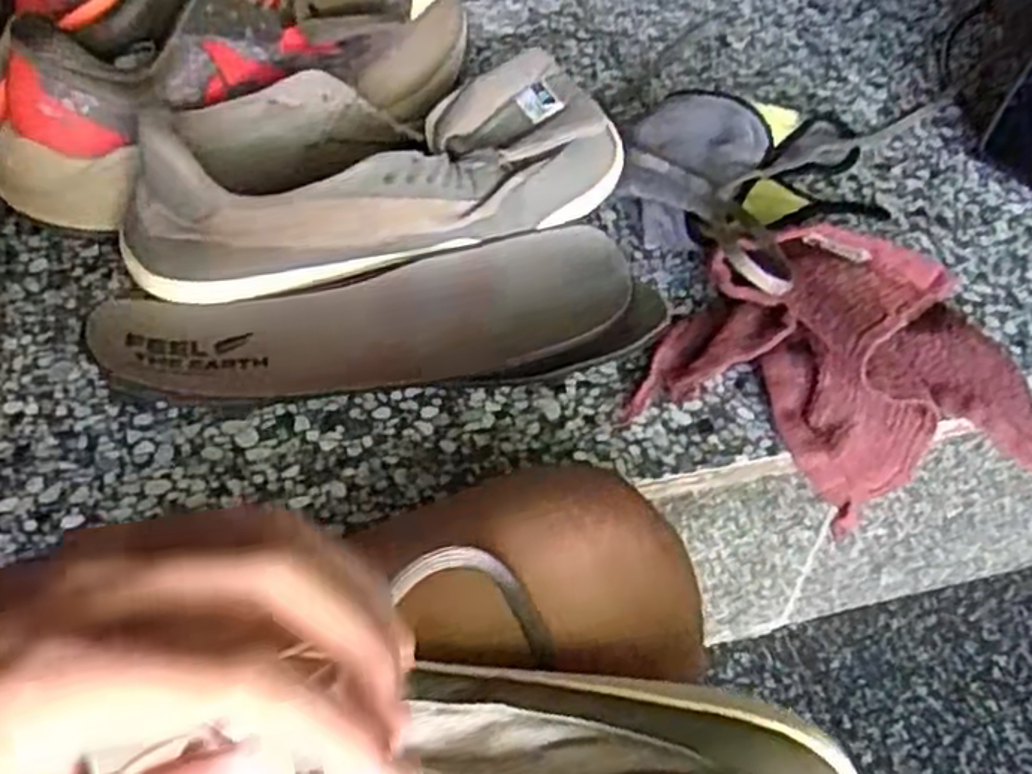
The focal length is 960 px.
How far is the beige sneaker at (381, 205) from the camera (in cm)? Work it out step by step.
Edges: (119, 230), (624, 151)
Physical size across the line of sight: about 28.6 cm
Apparent size = sqrt((624 - 119)^2 + (230 - 151)^2) = 511 px
Depth = focal length * physical size / apparent size = 960 * 28.6 / 511 = 53.7 cm
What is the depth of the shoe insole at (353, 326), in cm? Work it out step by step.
Edges: (110, 378), (654, 290)
Physical size across the line of sight: about 28.8 cm
Apparent size = sqrt((654 - 110)^2 + (378 - 290)^2) = 551 px
Depth = focal length * physical size / apparent size = 960 * 28.8 / 551 = 50.2 cm
